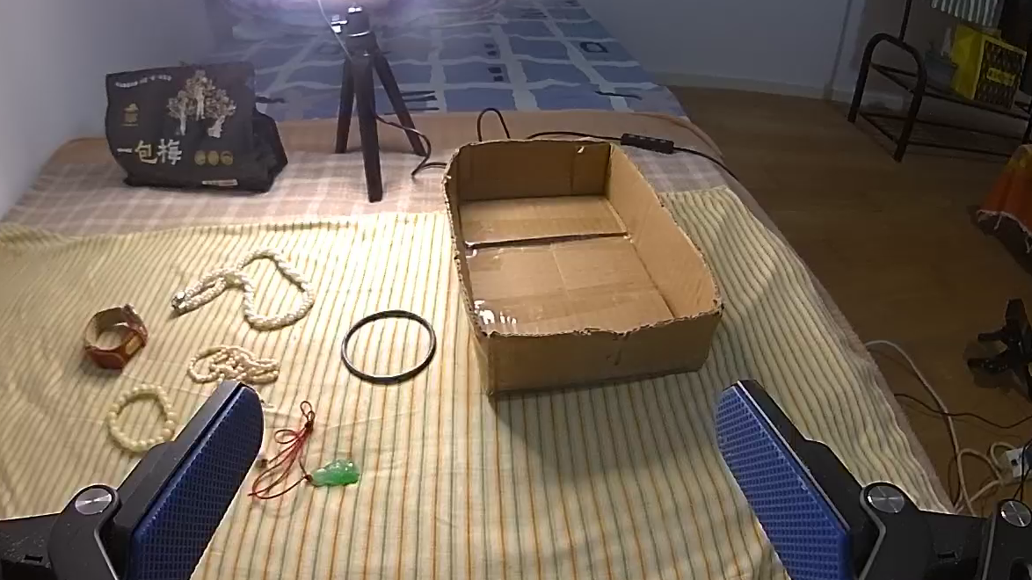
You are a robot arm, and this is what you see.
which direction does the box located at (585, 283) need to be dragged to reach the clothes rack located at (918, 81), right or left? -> right
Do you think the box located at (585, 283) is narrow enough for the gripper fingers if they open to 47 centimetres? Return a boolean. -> true
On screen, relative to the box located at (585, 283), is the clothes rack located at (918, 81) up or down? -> up
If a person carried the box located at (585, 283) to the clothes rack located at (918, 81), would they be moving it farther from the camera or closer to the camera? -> farther
